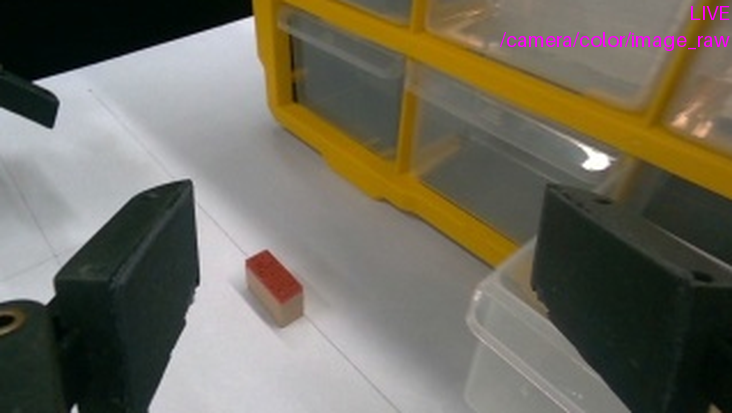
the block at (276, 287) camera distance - 25.9 centimetres
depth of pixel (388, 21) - 27.5 centimetres
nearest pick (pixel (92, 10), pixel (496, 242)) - Pixel (496, 242)
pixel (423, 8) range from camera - 25.5 centimetres
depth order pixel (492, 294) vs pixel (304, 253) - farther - Pixel (304, 253)
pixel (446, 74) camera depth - 25.8 centimetres
